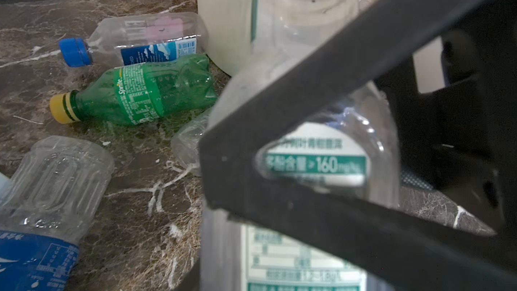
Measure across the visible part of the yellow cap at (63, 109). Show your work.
Physical span ~ 3.0 cm
Edge pixels: (59, 94), (67, 123)
Span in pixels = sqrt((67 - 59)**2 + (123 - 94)**2) = 30 px
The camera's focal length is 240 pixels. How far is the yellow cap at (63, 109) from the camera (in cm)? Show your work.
Depth = focal length * physical span / span in pixels = 240 * 3.0 / 30 = 24.0 cm
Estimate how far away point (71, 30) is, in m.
0.332
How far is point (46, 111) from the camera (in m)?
0.270
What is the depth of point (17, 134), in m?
0.249
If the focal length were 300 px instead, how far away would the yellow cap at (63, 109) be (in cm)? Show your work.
Depth = focal length * physical span / span in pixels = 300 * 3.0 / 30 = 30.0 cm
